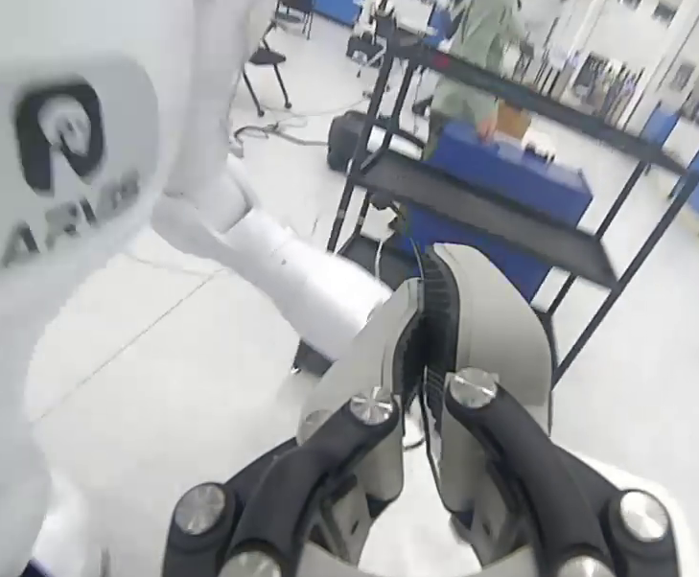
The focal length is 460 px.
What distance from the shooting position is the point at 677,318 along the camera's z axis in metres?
2.953

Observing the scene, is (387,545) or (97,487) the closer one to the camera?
(387,545)

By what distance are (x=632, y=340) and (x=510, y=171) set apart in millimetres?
1701

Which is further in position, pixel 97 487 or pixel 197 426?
pixel 197 426

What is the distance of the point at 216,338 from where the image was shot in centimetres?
158.7

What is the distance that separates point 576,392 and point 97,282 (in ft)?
6.710

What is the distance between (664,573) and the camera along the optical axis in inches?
2.22

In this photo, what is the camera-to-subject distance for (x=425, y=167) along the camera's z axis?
1456 mm

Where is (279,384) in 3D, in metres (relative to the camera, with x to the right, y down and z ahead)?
(-0.216, 0.304, 1.511)

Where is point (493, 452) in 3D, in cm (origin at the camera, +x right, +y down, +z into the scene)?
(2.6, 2.9, 7.9)

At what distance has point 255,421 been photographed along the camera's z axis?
138.0 cm

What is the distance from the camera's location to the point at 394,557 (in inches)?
21.49

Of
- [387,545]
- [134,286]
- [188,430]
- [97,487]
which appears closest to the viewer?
[387,545]

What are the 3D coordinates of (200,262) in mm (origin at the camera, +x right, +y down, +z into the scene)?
(-576, -113, 1864)

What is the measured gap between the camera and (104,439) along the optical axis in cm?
121.8

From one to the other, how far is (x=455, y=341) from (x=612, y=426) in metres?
2.251

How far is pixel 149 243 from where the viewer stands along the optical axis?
6.070ft

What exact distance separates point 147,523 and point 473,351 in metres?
1.225

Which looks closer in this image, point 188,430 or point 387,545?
point 387,545

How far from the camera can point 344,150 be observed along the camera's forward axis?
3.078 meters

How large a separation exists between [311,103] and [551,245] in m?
3.370

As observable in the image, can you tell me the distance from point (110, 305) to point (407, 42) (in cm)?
123.5

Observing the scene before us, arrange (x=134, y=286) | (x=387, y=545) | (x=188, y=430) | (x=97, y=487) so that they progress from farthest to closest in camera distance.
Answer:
(x=134, y=286)
(x=188, y=430)
(x=97, y=487)
(x=387, y=545)
